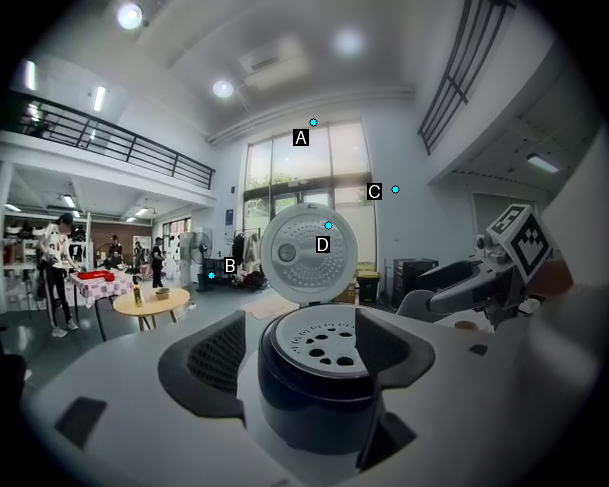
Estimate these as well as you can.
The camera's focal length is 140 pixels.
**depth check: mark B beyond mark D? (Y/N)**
Y

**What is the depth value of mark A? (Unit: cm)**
372 centimeters

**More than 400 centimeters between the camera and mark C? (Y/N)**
N

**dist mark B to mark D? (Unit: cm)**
518 centimeters

